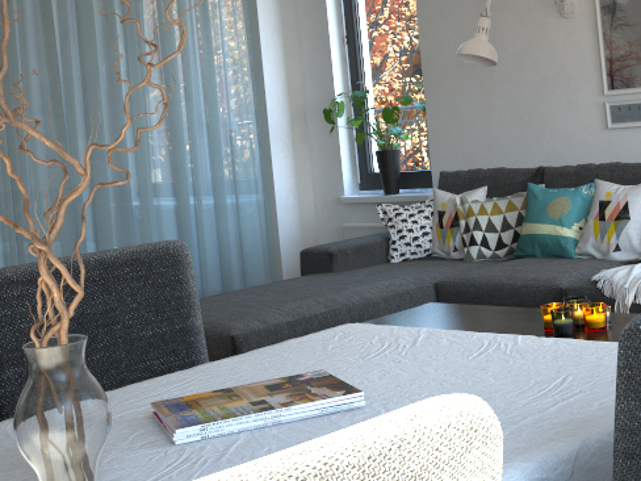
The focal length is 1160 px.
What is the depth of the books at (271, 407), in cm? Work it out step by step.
Endpoints: (162, 427), (355, 386)
Real size ≈ 28.8 cm
Apparent size = √((355 − 162)² + (427 − 386)²) = 197 px
Depth = focal length × real size ÷ apparent size = 1160 × 28.8 ÷ 197 = 169.6 cm
